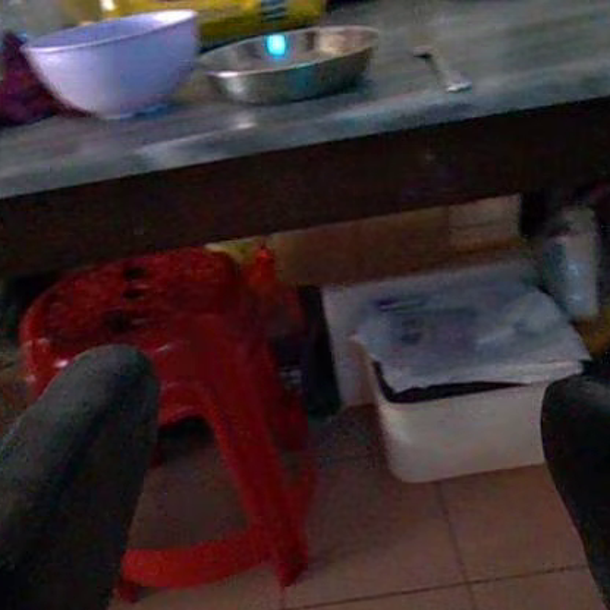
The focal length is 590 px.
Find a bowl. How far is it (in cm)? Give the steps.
Location: (113, 69)
Endpoints: (46, 83), (197, 51)
Span in pixels = sqrt((197 - 46)^2 + (83 - 51)^2) = 154 px
Actual span: about 12.5 cm
Depth = focal length * actual span / span in pixels = 590 * 12.5 / 154 = 47.9 cm
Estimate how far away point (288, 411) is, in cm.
107.2
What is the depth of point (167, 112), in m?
0.496
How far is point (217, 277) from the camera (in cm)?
79.3
